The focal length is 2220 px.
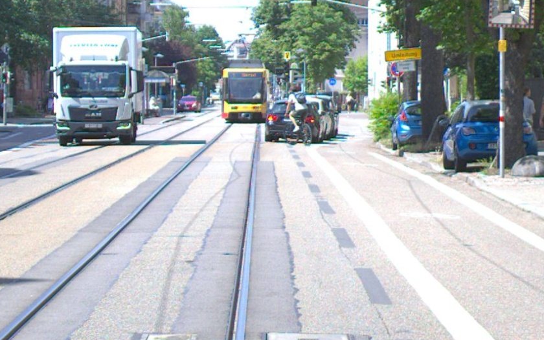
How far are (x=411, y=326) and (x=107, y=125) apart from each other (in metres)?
52.4

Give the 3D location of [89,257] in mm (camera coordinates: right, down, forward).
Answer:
(-1698, 810, 20718)

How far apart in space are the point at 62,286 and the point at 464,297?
3.20 meters

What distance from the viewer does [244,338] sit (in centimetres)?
1405

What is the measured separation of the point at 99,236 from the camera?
23688 millimetres

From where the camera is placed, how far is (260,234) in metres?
24.2

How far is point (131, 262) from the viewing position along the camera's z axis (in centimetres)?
2003

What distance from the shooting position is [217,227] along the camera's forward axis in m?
25.0

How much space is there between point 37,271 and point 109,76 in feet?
162

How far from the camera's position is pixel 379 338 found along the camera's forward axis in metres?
14.3

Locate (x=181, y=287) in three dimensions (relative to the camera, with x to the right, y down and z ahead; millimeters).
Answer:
(-719, 923, 17609)

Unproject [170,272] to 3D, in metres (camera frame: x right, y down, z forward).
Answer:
(-0.87, 0.87, 19.07)

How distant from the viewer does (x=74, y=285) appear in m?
17.8

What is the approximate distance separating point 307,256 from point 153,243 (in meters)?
2.04

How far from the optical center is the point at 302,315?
15.6 m

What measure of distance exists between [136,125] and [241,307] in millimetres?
50949

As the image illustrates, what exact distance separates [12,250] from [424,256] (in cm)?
399

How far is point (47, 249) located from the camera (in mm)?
21506
